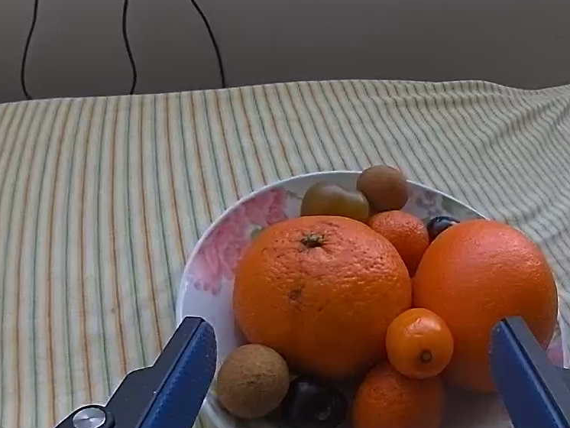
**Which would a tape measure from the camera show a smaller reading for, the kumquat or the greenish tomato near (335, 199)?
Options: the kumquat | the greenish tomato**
the kumquat

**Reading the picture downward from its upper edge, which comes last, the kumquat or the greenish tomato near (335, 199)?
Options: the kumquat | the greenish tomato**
the kumquat

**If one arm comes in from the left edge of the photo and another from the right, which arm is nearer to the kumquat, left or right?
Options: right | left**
right

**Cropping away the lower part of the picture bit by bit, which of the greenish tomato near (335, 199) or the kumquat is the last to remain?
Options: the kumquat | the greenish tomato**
the greenish tomato

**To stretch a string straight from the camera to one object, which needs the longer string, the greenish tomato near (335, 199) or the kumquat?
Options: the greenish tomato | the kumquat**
the greenish tomato

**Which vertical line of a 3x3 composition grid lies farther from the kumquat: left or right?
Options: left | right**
left

